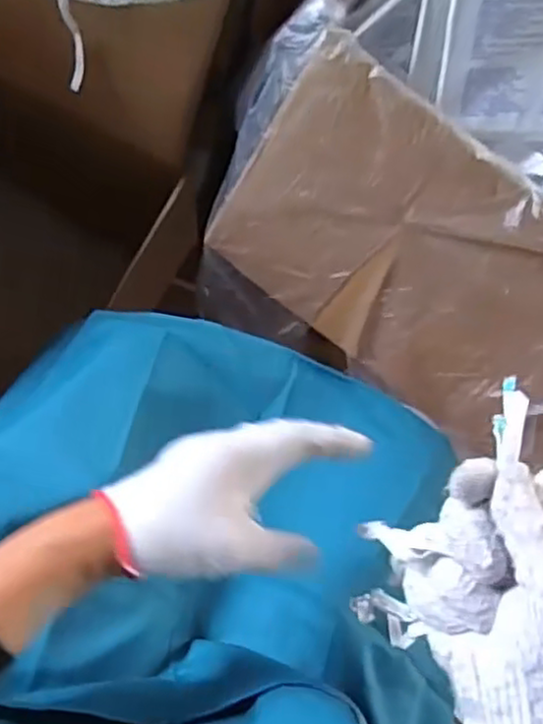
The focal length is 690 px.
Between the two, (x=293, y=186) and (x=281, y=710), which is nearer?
(x=281, y=710)

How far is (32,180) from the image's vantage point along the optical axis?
3.059 feet

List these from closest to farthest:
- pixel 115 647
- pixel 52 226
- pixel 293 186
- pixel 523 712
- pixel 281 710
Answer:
pixel 523 712
pixel 281 710
pixel 115 647
pixel 293 186
pixel 52 226

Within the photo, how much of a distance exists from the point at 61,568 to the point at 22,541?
23 millimetres

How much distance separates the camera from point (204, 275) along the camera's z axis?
2.487 ft

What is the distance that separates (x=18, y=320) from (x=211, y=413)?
55.5 cm

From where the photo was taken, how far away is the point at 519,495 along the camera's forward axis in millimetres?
347

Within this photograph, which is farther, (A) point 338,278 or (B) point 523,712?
(A) point 338,278

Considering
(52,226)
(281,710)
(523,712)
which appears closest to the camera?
(523,712)

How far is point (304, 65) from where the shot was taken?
1.888 ft

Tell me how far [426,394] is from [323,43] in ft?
0.977

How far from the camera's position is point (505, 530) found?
340mm

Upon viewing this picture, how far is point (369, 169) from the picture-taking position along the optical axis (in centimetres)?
58.8

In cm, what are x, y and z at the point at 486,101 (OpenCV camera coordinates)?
(16.5, -19.7, 61.0)

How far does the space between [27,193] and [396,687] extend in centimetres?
76.2

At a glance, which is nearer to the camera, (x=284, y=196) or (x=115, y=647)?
(x=115, y=647)

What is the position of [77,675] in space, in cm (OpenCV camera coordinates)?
(-13.0, 20.8, 42.6)

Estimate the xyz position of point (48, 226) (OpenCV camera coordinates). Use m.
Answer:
(-0.306, -0.179, 0.970)

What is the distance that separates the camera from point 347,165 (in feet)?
1.940

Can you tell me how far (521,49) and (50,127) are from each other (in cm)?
55.7

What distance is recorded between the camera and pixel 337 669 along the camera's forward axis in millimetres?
469

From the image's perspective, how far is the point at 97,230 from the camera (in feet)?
3.271

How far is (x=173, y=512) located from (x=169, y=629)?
196 millimetres
